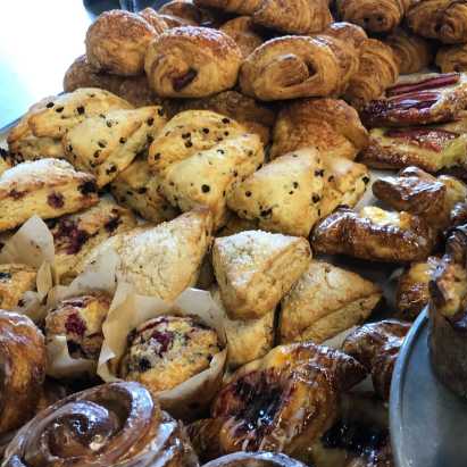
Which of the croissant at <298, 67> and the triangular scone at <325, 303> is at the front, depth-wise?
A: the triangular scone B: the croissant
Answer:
A
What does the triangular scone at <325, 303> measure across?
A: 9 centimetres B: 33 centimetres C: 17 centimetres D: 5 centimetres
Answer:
A
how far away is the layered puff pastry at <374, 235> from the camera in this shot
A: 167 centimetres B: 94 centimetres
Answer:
B
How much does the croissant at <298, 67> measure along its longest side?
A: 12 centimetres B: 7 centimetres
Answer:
A
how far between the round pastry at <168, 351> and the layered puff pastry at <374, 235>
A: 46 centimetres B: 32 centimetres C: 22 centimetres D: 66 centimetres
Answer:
C
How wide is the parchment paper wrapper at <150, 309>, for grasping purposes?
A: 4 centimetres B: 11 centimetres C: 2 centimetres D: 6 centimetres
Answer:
B
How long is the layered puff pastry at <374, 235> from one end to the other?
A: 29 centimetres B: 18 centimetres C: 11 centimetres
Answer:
C
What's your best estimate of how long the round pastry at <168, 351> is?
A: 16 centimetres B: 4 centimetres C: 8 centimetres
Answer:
C
